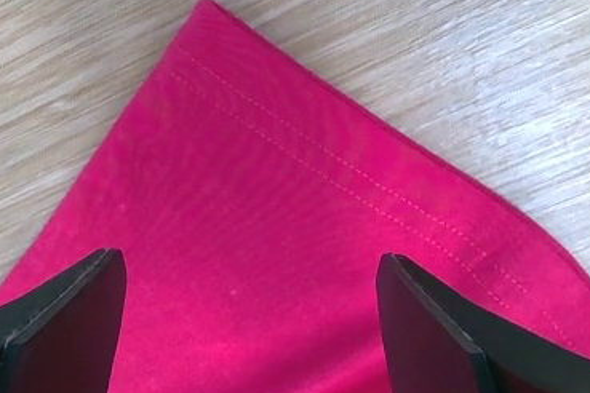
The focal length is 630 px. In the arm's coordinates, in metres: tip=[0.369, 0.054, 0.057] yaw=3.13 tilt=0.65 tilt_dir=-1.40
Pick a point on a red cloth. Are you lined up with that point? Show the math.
Red cloth: at (253, 195)
Spot straight below the gripper: (266, 222)
Gap right in the image ≈ -0.004 m
Gap up in the image ≈ 0.008 m
Image right, in the arm's axes = (cos(yaw), sin(yaw)) = (cos(3.13), sin(3.13)) = (-1.000, 0.012)
Image up, in the arm's axes = (-sin(yaw), cos(yaw)) = (-0.012, -1.000)
Move = gap right * image right + gap up * image up = -0.004 * (-1.000, 0.012) + 0.008 * (-0.012, -1.000) = (0.004, -0.008) m
Target = tip + move = (0.369, 0.054) + (0.004, -0.008) = (0.373, 0.046) m
Distance to move = sqrt(0.004^2 + (-0.008)^2) = 0.009 m
Lined up (within 0.02 m)? 0.009 < 0.02, so yes
